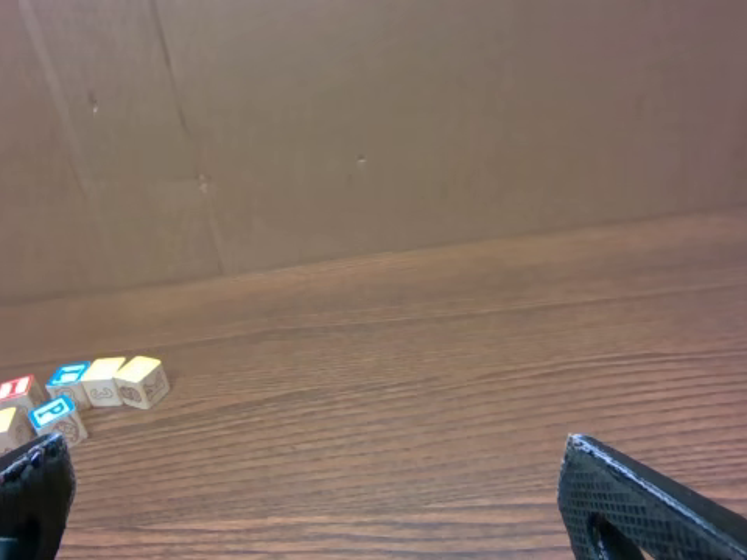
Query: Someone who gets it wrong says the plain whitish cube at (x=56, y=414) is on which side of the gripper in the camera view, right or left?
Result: right
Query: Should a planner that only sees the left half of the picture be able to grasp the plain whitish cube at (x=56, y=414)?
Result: yes
